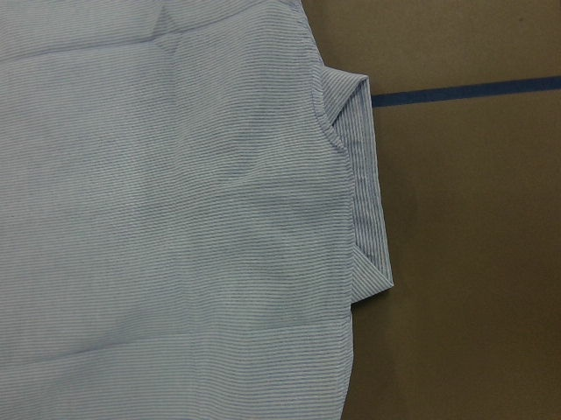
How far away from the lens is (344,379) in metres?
0.290

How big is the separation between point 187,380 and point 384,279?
173 millimetres

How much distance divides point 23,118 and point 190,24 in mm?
178

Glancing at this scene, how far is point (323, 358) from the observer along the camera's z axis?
0.294 meters

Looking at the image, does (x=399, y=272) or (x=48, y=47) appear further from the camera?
(x=48, y=47)

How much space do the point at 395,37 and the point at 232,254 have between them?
0.215 m

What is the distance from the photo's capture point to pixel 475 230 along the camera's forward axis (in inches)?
11.95

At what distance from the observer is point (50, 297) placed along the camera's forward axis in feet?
1.128

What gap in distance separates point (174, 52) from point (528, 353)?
36.7cm

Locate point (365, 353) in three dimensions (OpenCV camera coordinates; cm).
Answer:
(6.5, 11.2, 31.1)

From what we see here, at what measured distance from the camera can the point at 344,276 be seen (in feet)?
0.996

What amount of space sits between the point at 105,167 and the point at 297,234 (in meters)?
0.177

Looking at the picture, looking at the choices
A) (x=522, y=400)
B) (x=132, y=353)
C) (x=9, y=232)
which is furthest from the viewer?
(x=9, y=232)

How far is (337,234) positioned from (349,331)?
0.071 m

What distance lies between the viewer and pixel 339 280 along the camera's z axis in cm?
30.3

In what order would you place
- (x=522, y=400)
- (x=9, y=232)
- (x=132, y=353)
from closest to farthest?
(x=522, y=400), (x=132, y=353), (x=9, y=232)

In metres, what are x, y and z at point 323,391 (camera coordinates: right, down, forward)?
(0.030, 0.131, 0.290)

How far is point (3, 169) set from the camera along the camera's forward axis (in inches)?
14.56

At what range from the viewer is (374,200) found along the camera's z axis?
31.1cm

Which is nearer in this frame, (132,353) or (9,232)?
(132,353)

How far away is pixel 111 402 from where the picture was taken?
0.331 m

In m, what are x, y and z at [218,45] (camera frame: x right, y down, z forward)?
(-0.052, -0.136, 0.335)
